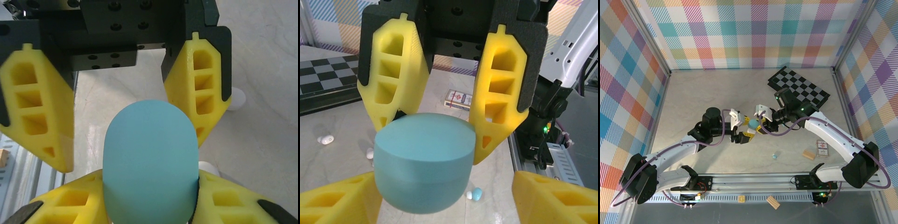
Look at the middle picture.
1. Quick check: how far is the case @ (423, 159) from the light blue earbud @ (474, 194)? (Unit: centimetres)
approx. 27.6 cm
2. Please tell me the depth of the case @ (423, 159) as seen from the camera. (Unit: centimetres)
approx. 5.6 cm
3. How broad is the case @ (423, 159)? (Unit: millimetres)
approx. 35 mm
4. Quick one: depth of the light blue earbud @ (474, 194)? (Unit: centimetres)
approx. 29.9 cm
